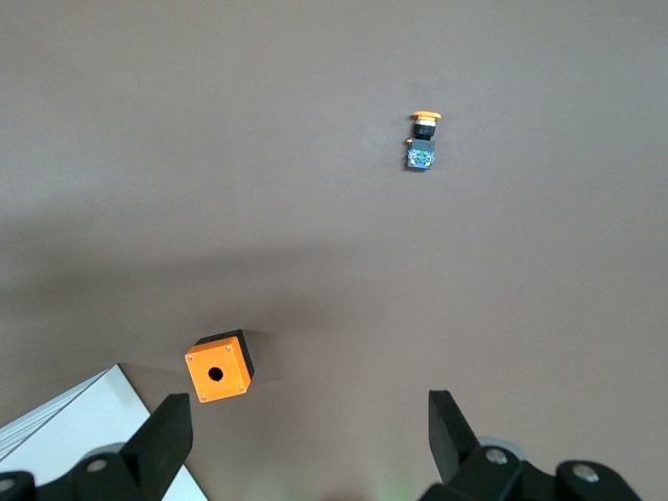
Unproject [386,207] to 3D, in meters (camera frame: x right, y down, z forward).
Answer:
(0.074, -0.067, 0.599)

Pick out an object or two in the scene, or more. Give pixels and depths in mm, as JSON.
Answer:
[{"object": "button", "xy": [422, 140], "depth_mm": 560}]

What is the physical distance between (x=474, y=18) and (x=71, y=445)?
0.764 metres

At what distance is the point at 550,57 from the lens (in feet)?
1.840

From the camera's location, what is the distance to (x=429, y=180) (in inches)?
23.31

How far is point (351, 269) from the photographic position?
24.26 inches

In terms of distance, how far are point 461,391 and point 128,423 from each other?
0.516m

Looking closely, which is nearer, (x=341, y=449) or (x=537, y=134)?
(x=537, y=134)

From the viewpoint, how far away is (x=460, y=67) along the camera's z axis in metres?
0.565

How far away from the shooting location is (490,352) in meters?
0.636

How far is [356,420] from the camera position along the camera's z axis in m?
0.659

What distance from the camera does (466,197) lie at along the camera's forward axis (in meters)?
0.596

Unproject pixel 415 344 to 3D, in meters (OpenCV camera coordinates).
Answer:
(0.125, 0.146, 0.635)

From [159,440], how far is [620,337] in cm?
71.7

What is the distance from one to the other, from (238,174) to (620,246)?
1.913 ft

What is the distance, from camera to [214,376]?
1.923 feet

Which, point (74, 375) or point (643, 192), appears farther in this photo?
point (74, 375)
